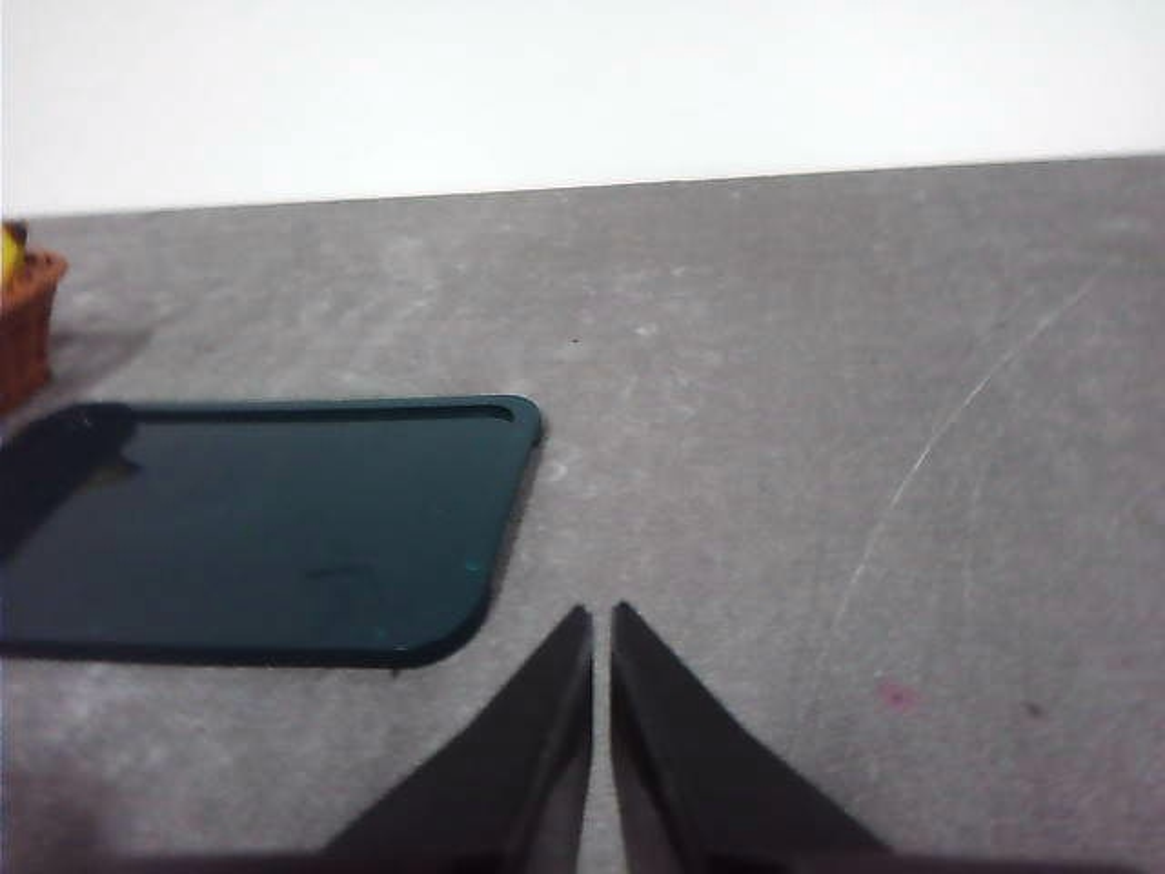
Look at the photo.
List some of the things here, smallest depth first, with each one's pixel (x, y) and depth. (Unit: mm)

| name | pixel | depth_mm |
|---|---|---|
| dark green tray | [361, 532] | 329 |
| brown wicker basket | [26, 303] | 435 |
| yellow fruit | [11, 250] | 436 |

